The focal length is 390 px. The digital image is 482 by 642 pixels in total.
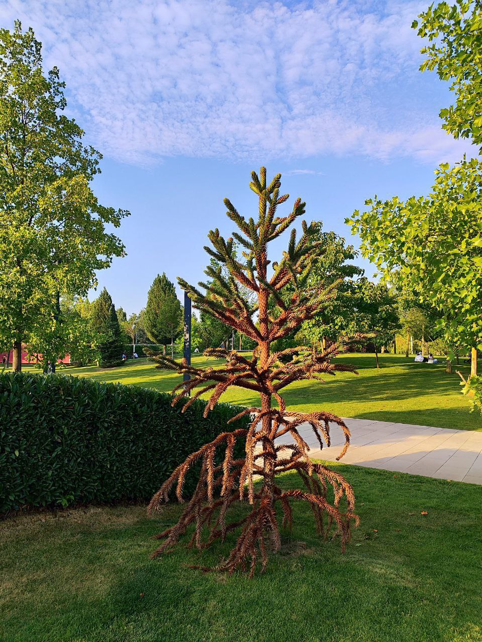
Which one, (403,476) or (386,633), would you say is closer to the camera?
(386,633)

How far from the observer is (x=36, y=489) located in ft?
14.5

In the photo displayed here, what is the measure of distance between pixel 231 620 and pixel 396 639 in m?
1.22

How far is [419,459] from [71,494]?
721cm

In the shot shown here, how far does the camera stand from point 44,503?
4.51m

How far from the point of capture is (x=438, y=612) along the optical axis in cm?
319

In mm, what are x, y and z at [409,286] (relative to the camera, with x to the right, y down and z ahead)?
(2995, -612, 6871)

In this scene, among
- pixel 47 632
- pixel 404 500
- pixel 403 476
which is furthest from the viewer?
pixel 403 476

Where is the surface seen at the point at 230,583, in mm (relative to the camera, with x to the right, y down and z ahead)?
(-91, 2330, 3432)

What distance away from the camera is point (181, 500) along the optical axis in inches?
140

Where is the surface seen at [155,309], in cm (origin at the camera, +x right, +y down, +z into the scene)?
(-1123, -148, 5069)

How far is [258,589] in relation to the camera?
11.0 feet

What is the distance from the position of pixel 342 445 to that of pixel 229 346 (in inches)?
1639

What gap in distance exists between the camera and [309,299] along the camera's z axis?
13.6 ft

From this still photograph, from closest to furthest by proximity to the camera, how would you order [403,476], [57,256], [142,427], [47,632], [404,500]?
[47,632], [142,427], [404,500], [403,476], [57,256]

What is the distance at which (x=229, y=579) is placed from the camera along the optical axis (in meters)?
3.50

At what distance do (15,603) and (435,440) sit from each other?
1019 centimetres

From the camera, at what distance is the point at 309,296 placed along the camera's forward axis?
4023mm

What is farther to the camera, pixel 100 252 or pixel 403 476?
pixel 100 252

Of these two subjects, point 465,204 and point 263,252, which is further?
point 465,204

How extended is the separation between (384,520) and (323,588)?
6.96 feet

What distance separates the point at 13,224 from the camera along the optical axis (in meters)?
11.0

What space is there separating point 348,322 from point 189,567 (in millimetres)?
18648
